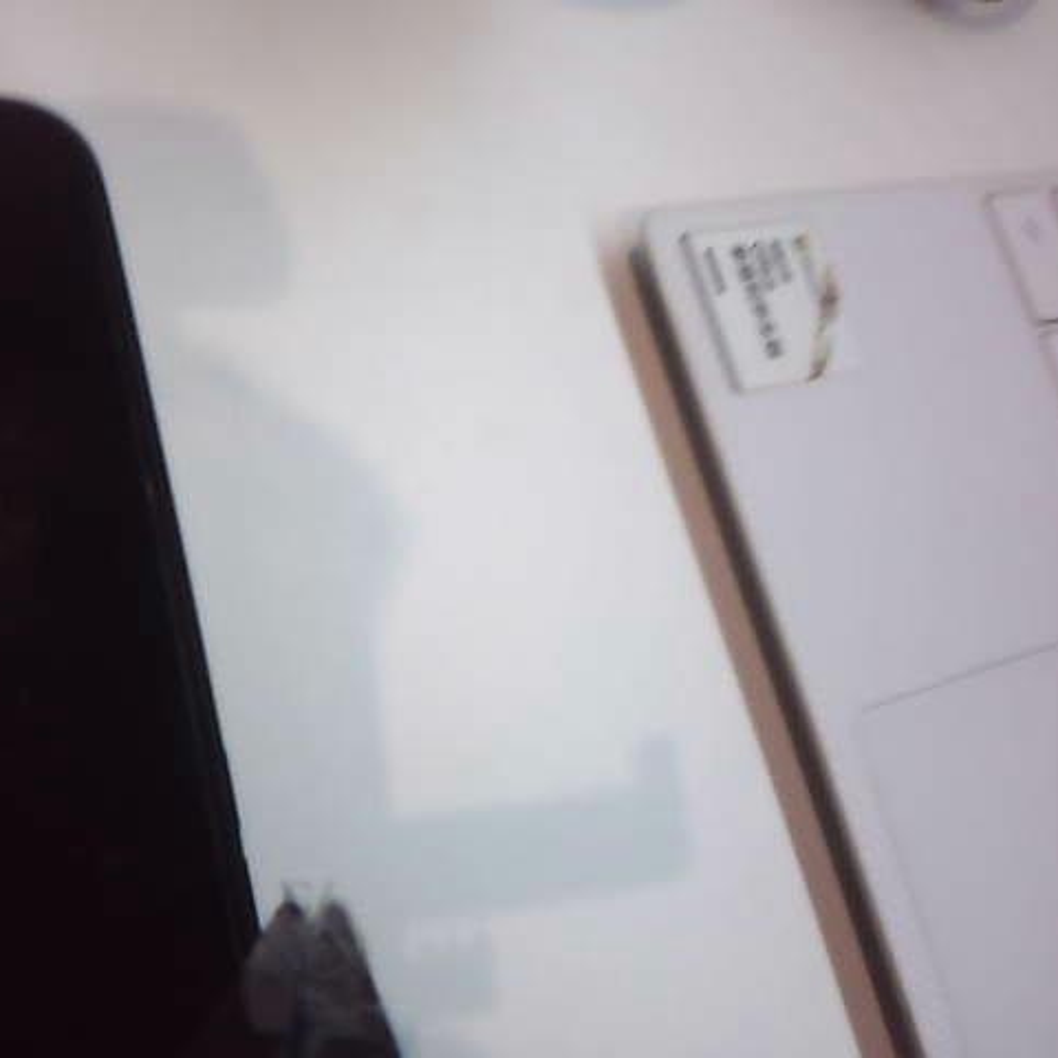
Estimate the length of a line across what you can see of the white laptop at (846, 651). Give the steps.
Real span ≈ 14.5 cm
Edges: (846, 192), (846, 1003)
Span in the image = 1003 − 192 = 811 px
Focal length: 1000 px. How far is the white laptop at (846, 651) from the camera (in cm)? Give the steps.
Depth = focal length × real span / span in the image = 1000 × 14.5 / 811 = 17.9 cm
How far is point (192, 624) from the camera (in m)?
0.133
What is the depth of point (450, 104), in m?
0.179
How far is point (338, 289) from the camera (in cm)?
16.2
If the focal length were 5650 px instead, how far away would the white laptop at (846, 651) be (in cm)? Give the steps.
Depth = focal length × real span / span in the image = 5650 × 14.5 / 811 = 101.0 cm
